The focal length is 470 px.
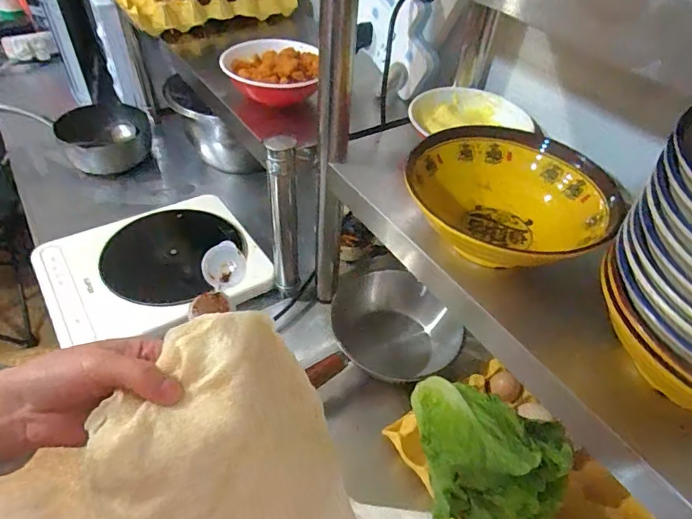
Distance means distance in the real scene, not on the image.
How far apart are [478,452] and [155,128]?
0.974m

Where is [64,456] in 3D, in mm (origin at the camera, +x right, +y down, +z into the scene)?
(-680, 477, 1124)

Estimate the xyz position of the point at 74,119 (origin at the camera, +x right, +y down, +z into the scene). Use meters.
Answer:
(-0.566, -0.292, 0.969)

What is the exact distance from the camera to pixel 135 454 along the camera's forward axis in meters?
0.262

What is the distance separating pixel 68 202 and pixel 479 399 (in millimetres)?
824

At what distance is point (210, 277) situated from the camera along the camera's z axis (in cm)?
55.7

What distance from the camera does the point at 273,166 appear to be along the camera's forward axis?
551mm

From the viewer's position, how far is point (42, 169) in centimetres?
95.6

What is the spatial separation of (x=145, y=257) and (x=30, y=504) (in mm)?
812

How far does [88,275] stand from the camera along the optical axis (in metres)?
0.691

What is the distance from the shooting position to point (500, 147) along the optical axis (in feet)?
1.619

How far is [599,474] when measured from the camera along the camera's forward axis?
0.535 m

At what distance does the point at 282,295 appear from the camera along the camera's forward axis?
2.371 feet

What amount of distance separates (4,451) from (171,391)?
105 millimetres

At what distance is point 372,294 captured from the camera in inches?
27.50

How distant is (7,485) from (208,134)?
965mm

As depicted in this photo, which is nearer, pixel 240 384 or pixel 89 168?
pixel 240 384

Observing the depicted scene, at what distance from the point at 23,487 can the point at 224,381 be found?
3.783 ft

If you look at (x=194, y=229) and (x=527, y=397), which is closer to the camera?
(x=527, y=397)

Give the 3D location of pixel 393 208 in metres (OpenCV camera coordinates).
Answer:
(0.065, -0.071, 0.639)

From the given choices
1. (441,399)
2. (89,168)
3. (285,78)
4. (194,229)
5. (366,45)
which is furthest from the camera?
(89,168)

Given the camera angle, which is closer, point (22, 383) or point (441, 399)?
point (22, 383)

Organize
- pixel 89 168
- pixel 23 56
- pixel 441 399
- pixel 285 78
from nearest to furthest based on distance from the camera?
1. pixel 441 399
2. pixel 285 78
3. pixel 89 168
4. pixel 23 56
